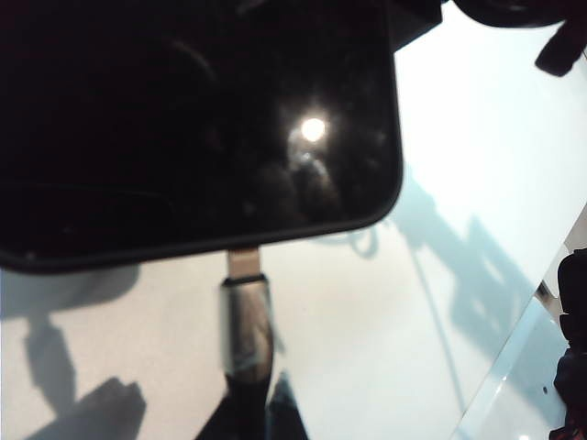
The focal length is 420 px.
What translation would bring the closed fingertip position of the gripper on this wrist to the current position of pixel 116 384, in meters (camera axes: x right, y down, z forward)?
(-0.053, 0.017, 0.047)

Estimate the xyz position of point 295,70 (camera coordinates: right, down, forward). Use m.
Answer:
(-0.001, -0.028, 0.078)

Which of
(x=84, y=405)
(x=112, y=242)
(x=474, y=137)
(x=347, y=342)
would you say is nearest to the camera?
(x=112, y=242)

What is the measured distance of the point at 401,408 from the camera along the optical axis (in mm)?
218

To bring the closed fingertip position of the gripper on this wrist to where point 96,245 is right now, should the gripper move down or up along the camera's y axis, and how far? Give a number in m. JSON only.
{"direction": "up", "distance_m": 0.034}

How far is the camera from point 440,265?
0.284 meters

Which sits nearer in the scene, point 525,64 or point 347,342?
point 347,342

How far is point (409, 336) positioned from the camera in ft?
0.791

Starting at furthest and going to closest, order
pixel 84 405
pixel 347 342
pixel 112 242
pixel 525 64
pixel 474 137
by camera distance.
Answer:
1. pixel 525 64
2. pixel 474 137
3. pixel 347 342
4. pixel 84 405
5. pixel 112 242

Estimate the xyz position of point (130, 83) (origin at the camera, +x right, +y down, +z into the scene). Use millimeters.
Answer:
(-27, -22, 66)

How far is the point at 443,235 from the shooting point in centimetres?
30.0

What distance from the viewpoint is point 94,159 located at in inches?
2.49

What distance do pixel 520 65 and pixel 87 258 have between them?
0.627m

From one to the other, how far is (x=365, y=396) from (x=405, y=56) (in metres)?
0.282

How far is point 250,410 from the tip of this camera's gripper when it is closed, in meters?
0.012

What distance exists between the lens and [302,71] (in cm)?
7.9

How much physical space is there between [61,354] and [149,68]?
4.30 inches

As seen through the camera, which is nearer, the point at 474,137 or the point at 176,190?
the point at 176,190

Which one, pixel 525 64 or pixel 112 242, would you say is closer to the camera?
pixel 112 242

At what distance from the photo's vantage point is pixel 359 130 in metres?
0.084

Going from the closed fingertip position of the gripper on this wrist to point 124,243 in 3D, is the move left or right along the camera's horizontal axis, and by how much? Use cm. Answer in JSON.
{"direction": "left", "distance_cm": 1.8}

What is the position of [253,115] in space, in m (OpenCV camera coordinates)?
(-0.008, -0.019, 0.074)

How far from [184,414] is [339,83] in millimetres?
130

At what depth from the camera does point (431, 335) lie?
0.254m

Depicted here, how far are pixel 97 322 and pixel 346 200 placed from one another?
0.354ft

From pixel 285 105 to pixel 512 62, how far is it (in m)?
0.566

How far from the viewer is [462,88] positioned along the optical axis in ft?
1.350
